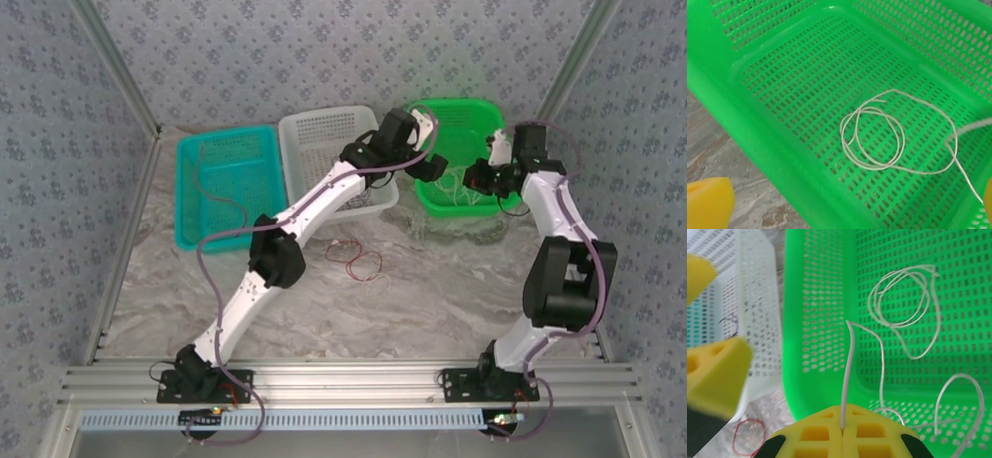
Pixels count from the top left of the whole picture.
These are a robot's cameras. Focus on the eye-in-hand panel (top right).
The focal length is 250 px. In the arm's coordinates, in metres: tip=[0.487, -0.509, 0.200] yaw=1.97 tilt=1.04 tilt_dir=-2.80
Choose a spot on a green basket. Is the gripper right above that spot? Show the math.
Green basket: pixel (774, 0)
Spot straight below the gripper: (848, 220)
Error right in the image ≈ -0.095 m
Error up in the image ≈ 0.251 m
Image right, in the arm's axes = (cos(yaw), sin(yaw)) = (cos(1.97), sin(1.97)) = (-0.389, 0.921)
Image up, in the arm's axes = (-sin(yaw), cos(yaw)) = (-0.921, -0.389)
Move = error right · image right + error up · image up = -0.095 · (-0.389, 0.921) + 0.251 · (-0.921, -0.389) = (-0.194, -0.185) m
Goal = tip + move = (0.487, -0.509) + (-0.194, -0.185) = (0.293, -0.694) m
Length of the move = √((-0.194)² + (-0.185)²) = 0.268 m
Lined up (within 0.02 m)? 0.268 ≥ 0.02, so no
